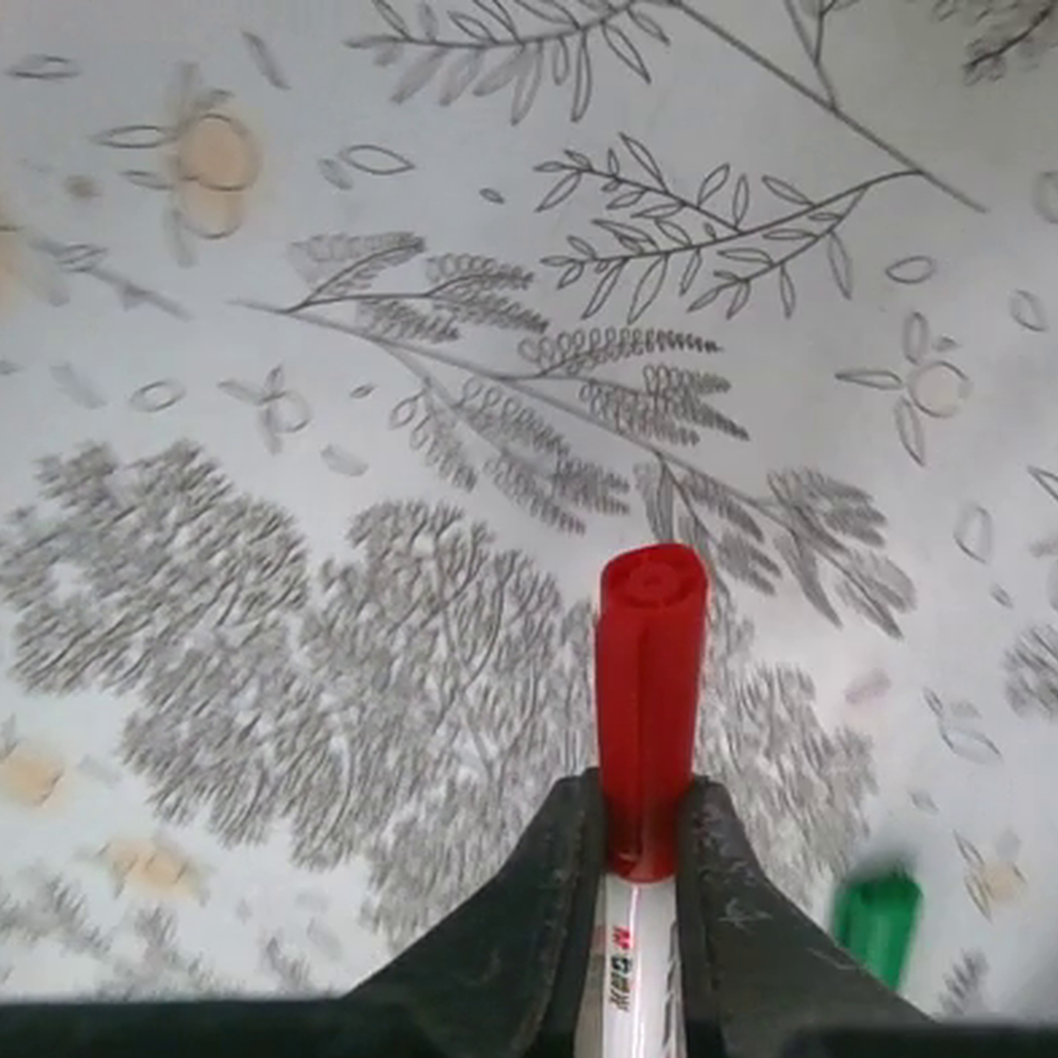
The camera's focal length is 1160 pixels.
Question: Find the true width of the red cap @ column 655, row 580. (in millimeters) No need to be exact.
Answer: Around 11 millimetres

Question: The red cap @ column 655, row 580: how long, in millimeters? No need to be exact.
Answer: Around 37 millimetres

